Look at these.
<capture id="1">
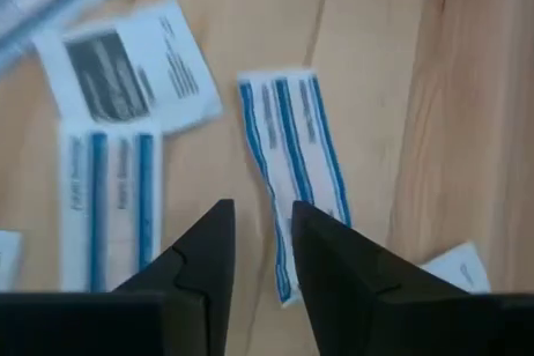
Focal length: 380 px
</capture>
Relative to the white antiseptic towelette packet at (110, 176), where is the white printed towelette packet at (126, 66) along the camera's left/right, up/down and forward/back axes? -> right: 0.4 cm; up: 4.1 cm; forward: 0.8 cm
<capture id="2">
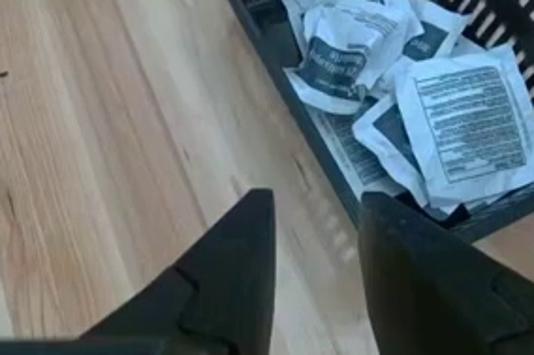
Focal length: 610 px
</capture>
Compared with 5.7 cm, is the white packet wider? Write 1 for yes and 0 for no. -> 0
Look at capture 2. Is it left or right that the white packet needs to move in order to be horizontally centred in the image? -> left
